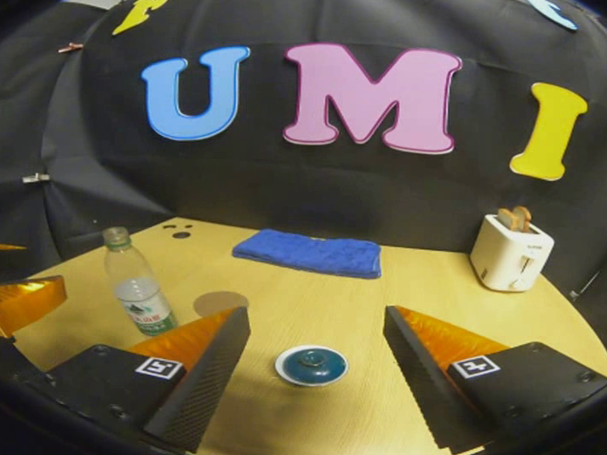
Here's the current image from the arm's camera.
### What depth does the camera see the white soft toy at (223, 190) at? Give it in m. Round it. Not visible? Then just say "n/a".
n/a

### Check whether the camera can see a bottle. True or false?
true

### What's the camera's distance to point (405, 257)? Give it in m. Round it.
0.68 meters

